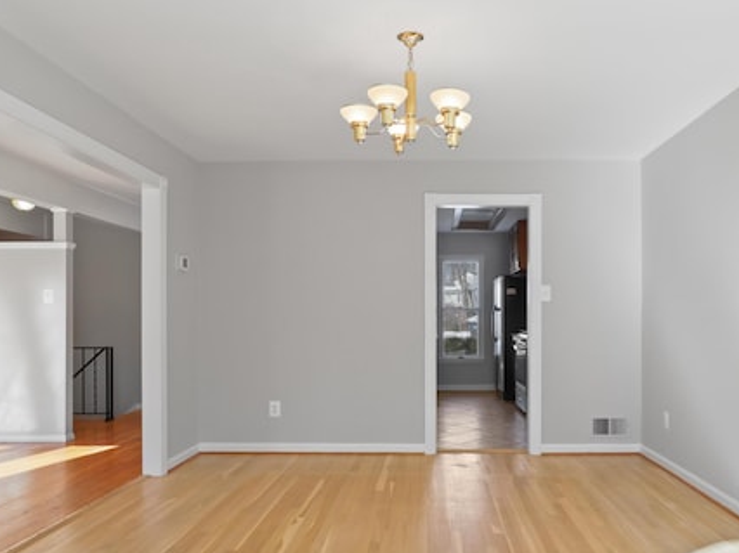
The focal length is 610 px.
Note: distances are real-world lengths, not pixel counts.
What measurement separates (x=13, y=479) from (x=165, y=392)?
1.25 meters

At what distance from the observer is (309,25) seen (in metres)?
3.05

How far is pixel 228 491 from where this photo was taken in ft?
13.7

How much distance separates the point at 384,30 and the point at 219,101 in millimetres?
1459

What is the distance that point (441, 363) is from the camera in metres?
9.98

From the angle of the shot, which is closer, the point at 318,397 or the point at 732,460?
the point at 732,460

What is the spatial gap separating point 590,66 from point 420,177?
7.10 feet

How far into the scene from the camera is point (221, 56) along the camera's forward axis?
3428 millimetres

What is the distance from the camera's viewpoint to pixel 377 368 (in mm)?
5306

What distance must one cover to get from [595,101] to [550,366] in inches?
89.2

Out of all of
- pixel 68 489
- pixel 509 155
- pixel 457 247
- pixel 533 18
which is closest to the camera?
pixel 533 18

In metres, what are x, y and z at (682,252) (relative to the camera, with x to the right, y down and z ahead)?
(2.29, -0.18, 4.29)

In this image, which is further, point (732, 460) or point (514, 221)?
point (514, 221)

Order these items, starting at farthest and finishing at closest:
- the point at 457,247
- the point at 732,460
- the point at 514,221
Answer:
1. the point at 457,247
2. the point at 514,221
3. the point at 732,460

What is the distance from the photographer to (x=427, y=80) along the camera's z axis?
367 cm

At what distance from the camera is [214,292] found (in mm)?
5521

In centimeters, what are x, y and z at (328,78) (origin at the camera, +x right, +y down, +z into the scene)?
(-22, -113, 367)

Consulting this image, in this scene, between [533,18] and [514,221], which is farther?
[514,221]

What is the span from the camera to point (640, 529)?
3.17m

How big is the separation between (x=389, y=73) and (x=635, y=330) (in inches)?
123

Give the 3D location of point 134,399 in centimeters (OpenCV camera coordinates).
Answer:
(-310, 166, 827)

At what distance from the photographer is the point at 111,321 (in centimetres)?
817

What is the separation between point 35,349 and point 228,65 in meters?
4.21
